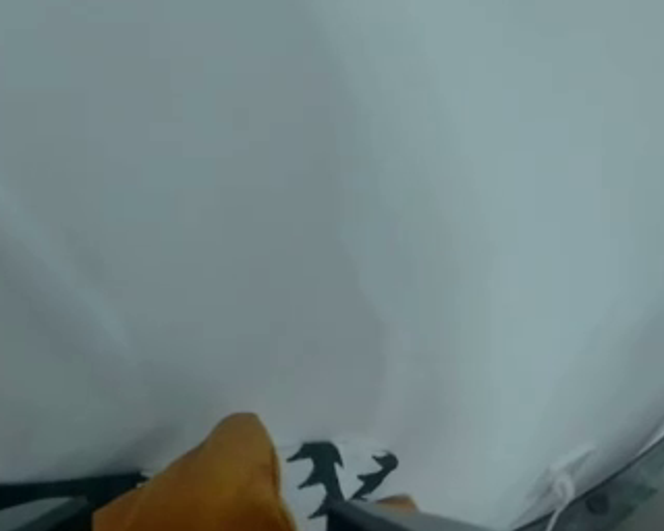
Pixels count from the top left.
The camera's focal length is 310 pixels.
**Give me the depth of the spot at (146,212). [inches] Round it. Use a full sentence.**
The spot at (146,212) appears at a camera distance of 4 inches.

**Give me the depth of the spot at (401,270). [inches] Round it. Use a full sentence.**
The spot at (401,270) appears at a camera distance of 7 inches.

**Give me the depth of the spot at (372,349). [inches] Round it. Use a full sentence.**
The spot at (372,349) appears at a camera distance of 7 inches.

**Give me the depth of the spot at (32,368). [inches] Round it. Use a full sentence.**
The spot at (32,368) appears at a camera distance of 4 inches.

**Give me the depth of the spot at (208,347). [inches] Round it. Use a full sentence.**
The spot at (208,347) appears at a camera distance of 6 inches.

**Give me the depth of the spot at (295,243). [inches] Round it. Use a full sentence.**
The spot at (295,243) appears at a camera distance of 6 inches.

